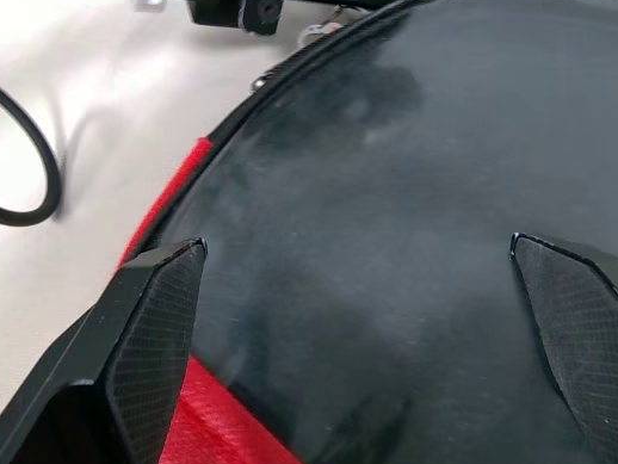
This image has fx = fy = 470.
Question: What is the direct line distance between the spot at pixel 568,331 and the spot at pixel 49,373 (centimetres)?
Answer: ~8.2 cm

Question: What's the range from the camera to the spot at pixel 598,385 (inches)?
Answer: ~2.9 in

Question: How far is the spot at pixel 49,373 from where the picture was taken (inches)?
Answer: ~2.4 in

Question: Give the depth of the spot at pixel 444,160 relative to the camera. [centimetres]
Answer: ~12.1 cm

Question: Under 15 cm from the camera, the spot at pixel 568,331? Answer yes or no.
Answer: yes

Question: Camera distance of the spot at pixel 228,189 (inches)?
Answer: ~5.1 in

